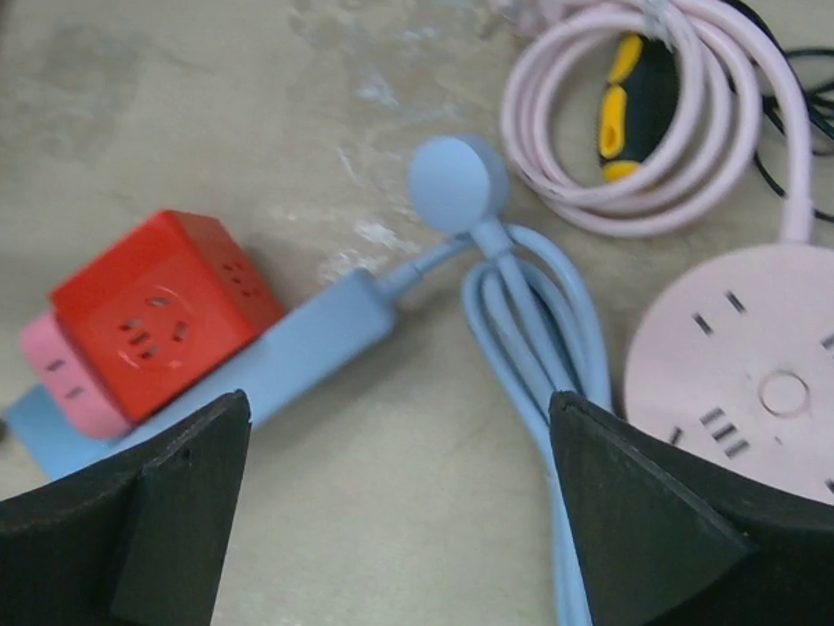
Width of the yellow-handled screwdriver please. Somewhere near 2.7 cm.
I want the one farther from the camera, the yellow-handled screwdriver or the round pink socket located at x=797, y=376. My answer is the yellow-handled screwdriver.
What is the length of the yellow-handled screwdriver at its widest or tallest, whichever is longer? It measures roughly 5.8 cm.
